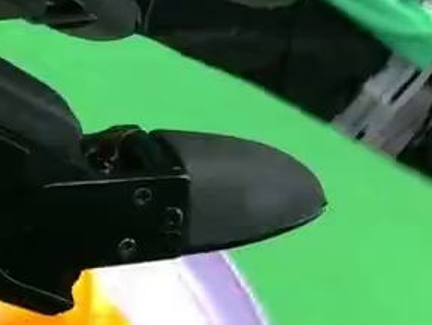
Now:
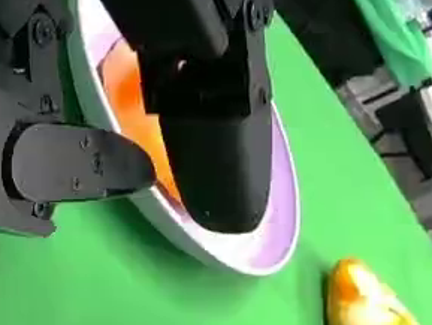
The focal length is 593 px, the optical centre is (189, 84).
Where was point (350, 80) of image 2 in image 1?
[367, 81]
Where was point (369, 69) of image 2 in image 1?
[381, 65]
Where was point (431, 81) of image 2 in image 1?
out of view
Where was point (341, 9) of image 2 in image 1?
[321, 17]
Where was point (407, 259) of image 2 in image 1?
out of view
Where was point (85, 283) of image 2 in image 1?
out of view
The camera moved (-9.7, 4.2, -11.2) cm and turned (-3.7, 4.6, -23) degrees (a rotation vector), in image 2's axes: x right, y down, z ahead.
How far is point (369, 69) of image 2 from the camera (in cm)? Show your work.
Same point in image 1: (381, 65)
Lens distortion: small
Without the rotation = (381, 65) rotated by (3.7, -4.6, 23) degrees = (331, 94)
Shift in x = 331 − 369 = -38 px
Pixels from centre = 331 − 189 = 142 px
Depth = (focal length × move right − pixels from centre × move ahead) ÷ shift = (593 × (-9.7) − 142 × (-11.2)) ÷ (-38) = (-5752.1 − (-1590.4)) ÷ (-38) = -4161.7 ÷ (-38) = 109.5 cm
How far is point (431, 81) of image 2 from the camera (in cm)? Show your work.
Same point in image 1: out of view, so can't triangulate
Depth ≈ 107.4 cm
